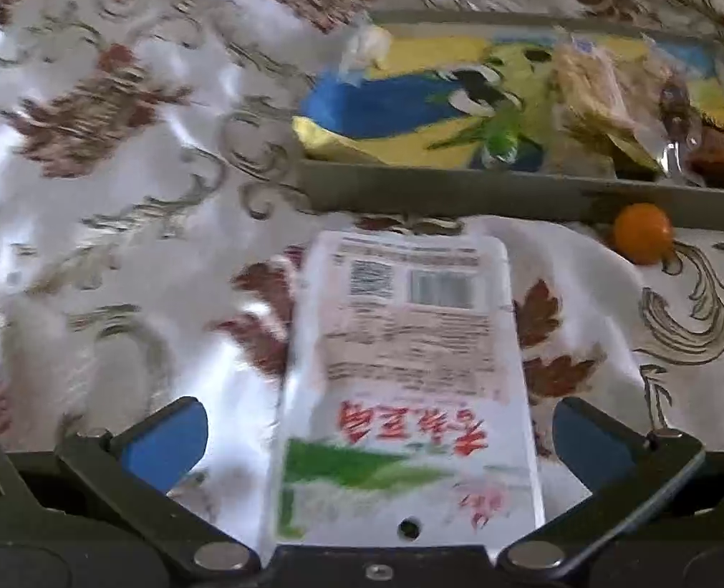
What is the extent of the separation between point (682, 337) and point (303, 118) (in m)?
0.241

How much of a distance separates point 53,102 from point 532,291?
0.393 metres

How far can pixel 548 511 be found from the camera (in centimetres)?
17.5

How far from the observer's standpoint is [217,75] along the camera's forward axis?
406 mm

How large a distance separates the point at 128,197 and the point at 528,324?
221 millimetres

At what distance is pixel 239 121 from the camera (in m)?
0.347

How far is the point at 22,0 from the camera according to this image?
0.419 meters

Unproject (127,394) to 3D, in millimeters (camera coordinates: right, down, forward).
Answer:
(-78, 34, 164)

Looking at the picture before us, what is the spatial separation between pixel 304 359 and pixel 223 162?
0.527 ft

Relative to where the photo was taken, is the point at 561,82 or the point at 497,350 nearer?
the point at 497,350

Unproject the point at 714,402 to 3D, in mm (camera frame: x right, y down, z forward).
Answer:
(155, 50, 197)

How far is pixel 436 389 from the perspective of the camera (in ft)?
0.672

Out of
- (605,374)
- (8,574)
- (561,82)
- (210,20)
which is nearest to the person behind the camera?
(8,574)

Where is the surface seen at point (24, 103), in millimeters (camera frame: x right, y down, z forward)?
(-274, -150, 349)

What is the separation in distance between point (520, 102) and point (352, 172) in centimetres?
17.6

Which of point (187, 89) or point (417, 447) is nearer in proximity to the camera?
point (417, 447)

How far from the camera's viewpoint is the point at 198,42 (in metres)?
0.427

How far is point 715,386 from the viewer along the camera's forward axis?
0.202 meters

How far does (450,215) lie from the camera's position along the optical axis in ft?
0.944

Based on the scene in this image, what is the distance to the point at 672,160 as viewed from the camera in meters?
0.270

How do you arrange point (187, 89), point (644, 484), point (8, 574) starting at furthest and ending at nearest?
1. point (187, 89)
2. point (644, 484)
3. point (8, 574)

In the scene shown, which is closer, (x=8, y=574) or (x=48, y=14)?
(x=8, y=574)

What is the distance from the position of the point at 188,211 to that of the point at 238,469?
159 mm
